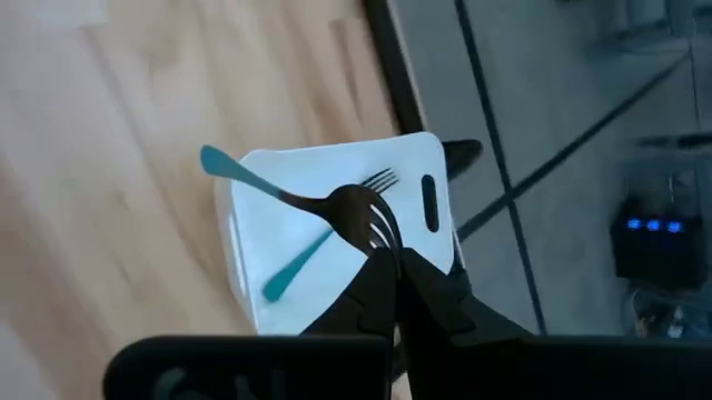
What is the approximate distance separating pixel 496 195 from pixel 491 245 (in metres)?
0.269

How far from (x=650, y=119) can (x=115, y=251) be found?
164.16 inches

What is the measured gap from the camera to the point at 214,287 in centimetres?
29.7

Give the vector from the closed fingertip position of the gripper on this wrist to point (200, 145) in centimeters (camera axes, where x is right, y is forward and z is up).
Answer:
(-14.0, 17.8, 6.3)

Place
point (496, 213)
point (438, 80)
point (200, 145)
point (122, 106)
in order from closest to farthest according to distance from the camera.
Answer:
point (122, 106)
point (200, 145)
point (438, 80)
point (496, 213)

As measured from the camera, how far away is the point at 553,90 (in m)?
2.266

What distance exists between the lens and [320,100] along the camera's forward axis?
0.352 meters

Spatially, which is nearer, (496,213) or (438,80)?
(438,80)

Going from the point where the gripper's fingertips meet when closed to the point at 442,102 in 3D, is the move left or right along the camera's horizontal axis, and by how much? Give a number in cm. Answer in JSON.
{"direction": "right", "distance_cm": 35.8}

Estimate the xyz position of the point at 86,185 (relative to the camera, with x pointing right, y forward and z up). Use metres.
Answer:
(-0.189, 0.244, 0.011)

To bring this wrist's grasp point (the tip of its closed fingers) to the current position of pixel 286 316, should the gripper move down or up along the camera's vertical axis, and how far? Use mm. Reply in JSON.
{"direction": "down", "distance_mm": 64}

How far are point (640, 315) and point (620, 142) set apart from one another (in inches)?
56.70

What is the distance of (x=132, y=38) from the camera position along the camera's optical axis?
258 mm

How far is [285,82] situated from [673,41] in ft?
8.929

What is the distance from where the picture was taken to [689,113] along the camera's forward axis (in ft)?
12.205

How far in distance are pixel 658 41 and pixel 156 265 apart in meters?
2.852

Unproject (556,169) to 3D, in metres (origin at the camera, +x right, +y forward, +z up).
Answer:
(1.257, 2.314, 0.200)

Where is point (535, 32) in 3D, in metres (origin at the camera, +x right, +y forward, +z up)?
(1.030, 2.120, 0.996)

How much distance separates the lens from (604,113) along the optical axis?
8.987ft

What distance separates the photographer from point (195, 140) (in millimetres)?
285

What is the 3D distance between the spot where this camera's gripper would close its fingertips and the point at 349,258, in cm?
18.9

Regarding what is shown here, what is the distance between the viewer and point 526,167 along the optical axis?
82.59 inches

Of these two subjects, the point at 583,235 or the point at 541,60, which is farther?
the point at 583,235

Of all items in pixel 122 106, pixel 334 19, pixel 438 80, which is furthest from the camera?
pixel 438 80

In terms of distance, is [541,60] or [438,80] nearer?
[438,80]

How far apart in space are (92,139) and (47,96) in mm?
35

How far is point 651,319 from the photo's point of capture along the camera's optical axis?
9.673 feet
